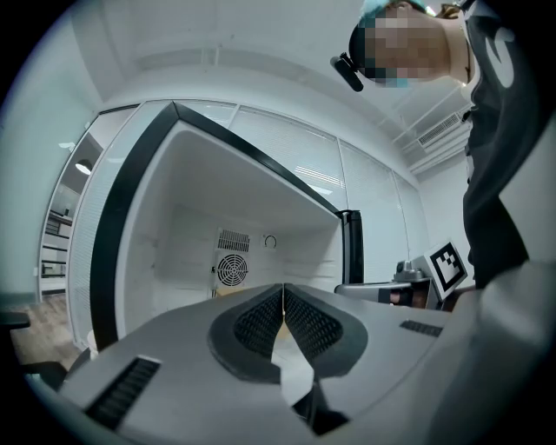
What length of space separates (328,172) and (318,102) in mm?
1306

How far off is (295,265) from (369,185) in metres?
1.36

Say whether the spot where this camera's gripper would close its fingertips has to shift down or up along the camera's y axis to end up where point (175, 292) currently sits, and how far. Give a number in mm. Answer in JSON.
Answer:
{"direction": "down", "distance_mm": 99}

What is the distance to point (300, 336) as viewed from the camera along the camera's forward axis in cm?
7.9

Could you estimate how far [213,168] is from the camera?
149mm

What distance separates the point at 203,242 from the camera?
0.926 feet

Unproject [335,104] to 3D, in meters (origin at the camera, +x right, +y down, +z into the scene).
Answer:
(0.886, -1.858, 1.578)

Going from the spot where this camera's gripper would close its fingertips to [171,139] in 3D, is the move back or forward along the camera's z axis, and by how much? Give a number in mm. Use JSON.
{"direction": "back", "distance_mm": 21}

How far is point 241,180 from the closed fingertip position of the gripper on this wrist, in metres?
0.14

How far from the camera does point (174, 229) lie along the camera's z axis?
0.24 metres

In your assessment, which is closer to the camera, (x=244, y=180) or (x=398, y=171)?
(x=244, y=180)

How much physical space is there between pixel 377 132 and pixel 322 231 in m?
2.79

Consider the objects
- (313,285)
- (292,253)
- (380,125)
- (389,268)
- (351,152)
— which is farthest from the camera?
(380,125)

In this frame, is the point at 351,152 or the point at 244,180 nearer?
the point at 244,180

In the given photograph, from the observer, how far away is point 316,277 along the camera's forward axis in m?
0.34

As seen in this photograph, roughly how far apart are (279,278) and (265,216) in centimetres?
23.1

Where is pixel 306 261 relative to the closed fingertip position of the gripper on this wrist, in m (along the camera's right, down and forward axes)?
(0.070, 0.064, 0.264)

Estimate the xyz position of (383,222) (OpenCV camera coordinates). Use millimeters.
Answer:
(1087, 6, 1168)

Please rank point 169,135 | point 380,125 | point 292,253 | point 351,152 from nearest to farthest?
point 169,135 → point 292,253 → point 351,152 → point 380,125

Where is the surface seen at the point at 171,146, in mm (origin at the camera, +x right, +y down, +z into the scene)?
(-101, -70, 92)

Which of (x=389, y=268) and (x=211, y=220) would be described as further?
(x=389, y=268)

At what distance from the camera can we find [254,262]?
1.222 ft

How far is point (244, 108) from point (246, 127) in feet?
1.05

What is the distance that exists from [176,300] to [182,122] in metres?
0.32

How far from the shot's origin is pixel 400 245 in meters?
1.19

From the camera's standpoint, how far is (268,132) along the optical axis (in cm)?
100.4

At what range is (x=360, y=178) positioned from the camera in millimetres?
1218
